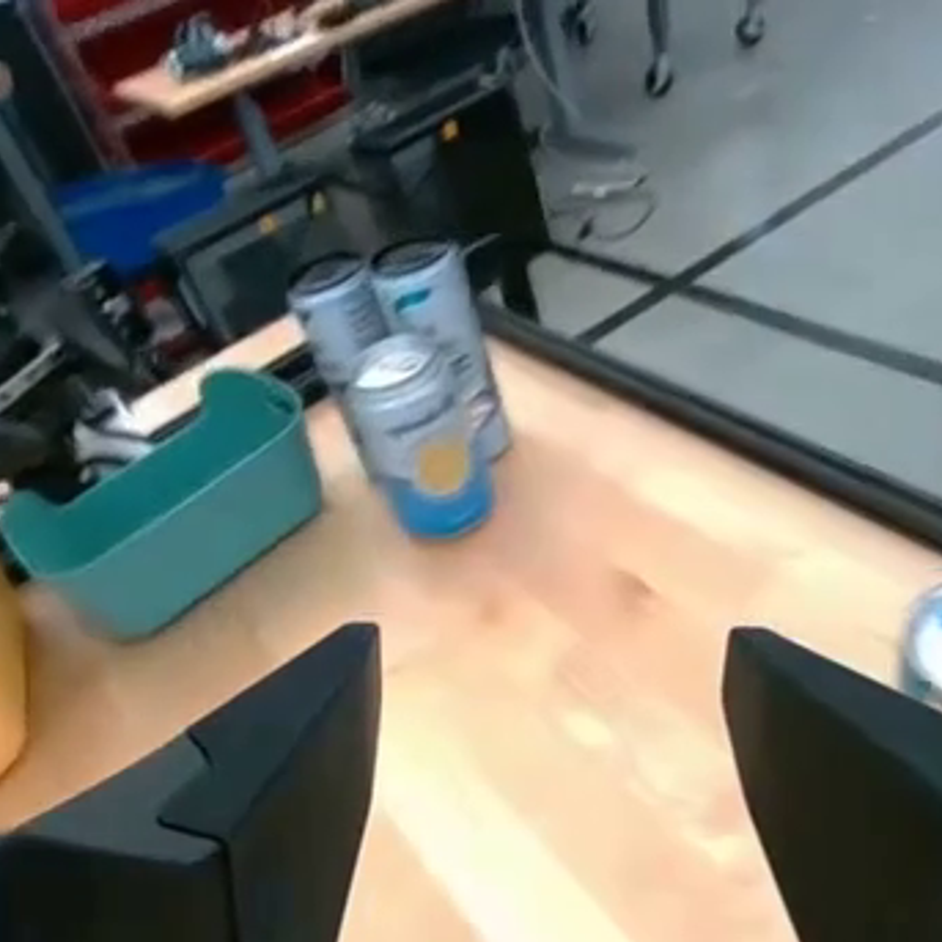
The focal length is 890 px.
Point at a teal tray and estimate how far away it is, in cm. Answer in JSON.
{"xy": [149, 539], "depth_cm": 55.3}
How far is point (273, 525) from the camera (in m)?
0.619
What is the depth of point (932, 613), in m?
0.281
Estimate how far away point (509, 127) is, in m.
2.699
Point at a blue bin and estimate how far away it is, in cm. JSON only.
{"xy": [119, 207], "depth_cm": 267.5}
